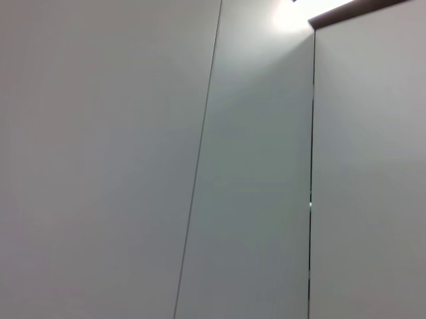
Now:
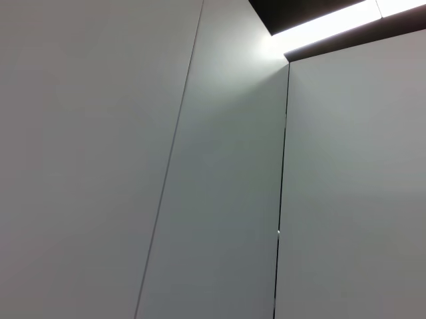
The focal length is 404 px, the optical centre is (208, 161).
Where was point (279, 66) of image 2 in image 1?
[304, 36]
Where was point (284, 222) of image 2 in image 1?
[316, 195]
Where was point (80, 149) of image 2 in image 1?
[115, 133]
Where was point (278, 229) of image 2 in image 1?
[310, 201]
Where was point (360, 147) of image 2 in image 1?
[391, 114]
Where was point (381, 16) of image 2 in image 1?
out of view
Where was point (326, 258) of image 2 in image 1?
[359, 227]
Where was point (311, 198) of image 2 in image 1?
[342, 168]
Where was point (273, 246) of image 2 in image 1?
[305, 218]
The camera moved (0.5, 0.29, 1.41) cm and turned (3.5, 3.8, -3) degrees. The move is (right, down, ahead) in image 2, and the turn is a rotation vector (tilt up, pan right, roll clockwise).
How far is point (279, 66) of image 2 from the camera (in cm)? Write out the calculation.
Match in image 1: (304, 36)
Lens distortion: small
With the camera's turn undone = (304, 36) rotated by (-3.5, -3.8, 3) degrees = (280, 68)
Parallax in y = 68 - 66 = 2 px, too small to triangulate
Depth by eye: about 111.6 cm
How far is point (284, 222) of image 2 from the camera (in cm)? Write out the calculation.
Match in image 1: (316, 195)
Lens distortion: small
With the camera's turn undone = (316, 195) rotated by (-3.5, -3.8, 3) degrees = (286, 224)
Parallax in x = 286 - 284 = 2 px, too small to triangulate
Depth by eye: about 97.1 cm
